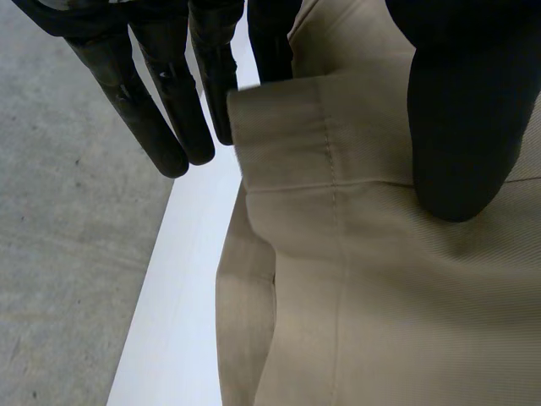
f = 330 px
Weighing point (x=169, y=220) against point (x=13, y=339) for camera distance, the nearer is point (x=13, y=339).
